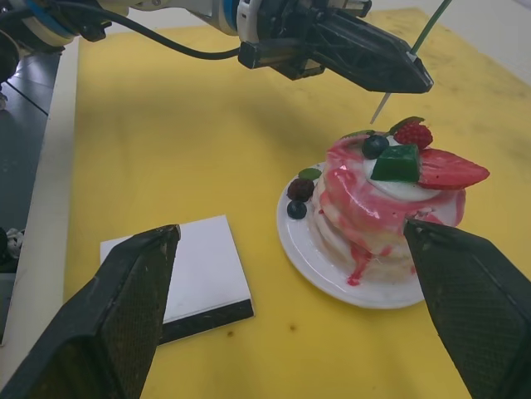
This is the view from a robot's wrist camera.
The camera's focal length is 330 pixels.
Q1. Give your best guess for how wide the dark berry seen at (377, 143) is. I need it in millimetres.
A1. 14 mm.

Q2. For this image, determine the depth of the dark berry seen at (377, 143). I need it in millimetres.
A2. 178 mm.

